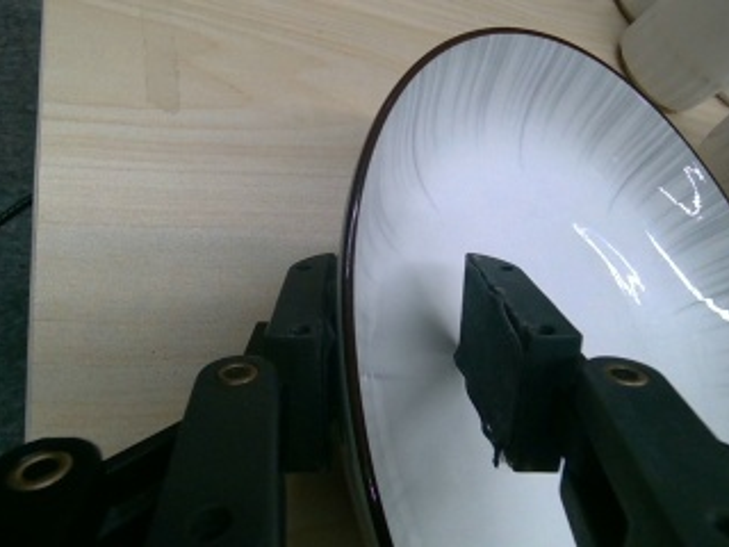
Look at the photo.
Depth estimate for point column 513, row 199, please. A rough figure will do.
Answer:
It's 17 centimeters away.
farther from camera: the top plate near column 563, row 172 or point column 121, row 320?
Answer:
I think the top plate near column 563, row 172.
